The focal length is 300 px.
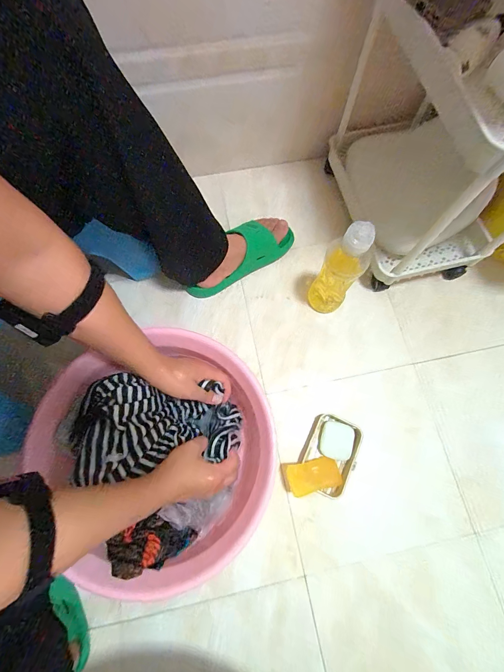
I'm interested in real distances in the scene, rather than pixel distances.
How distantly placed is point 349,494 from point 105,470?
0.42 meters

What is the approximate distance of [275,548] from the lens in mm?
502

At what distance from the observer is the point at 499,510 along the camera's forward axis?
513 mm

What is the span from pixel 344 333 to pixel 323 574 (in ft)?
1.35

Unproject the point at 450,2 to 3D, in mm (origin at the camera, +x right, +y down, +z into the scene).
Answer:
(296, -497, 450)

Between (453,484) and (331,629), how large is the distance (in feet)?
1.02

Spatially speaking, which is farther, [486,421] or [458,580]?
[486,421]

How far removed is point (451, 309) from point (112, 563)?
0.73 m

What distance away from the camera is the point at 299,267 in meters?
0.64

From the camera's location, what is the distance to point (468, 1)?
44.6cm

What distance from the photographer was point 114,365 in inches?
19.43

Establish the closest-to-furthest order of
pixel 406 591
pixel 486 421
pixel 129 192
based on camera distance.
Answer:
pixel 129 192 < pixel 406 591 < pixel 486 421

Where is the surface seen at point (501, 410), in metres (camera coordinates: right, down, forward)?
(0.458, 0.136, 0.555)

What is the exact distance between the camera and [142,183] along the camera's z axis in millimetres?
410

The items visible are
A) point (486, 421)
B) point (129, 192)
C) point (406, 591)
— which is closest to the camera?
point (129, 192)

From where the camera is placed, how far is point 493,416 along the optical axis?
55.1cm

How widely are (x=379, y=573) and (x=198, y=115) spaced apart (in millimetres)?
894

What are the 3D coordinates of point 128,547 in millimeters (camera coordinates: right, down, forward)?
(-166, 284, 406)

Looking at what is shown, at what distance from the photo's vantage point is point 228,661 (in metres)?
0.46

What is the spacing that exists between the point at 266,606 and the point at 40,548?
0.39 m

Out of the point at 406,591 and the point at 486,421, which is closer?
the point at 406,591

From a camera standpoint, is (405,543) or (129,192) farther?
(405,543)

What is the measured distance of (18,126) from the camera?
0.34 m
